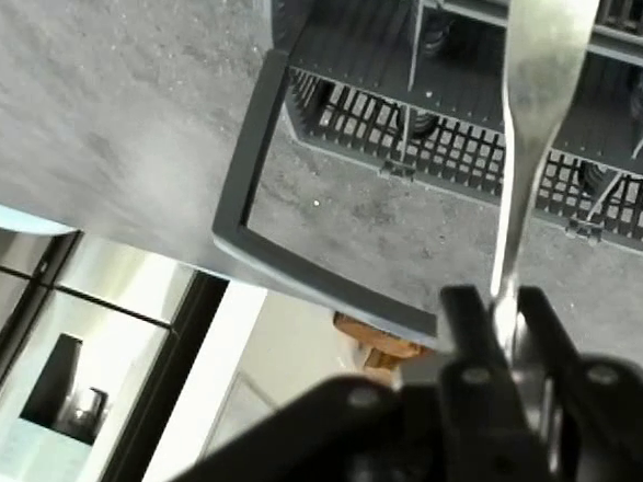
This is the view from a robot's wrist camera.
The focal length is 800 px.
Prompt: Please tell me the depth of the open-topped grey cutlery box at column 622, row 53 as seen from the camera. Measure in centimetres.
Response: Approximately 27.8 centimetres.

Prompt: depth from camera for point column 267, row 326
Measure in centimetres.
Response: 290.1 centimetres, roughly.

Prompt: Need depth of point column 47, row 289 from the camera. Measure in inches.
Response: Estimated at 112.0 inches.

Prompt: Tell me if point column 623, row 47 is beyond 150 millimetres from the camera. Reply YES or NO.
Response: YES

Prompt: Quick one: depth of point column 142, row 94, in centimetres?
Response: It's 76.6 centimetres away.

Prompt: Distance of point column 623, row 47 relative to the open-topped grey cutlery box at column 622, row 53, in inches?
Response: Best guess: 0.1 inches.

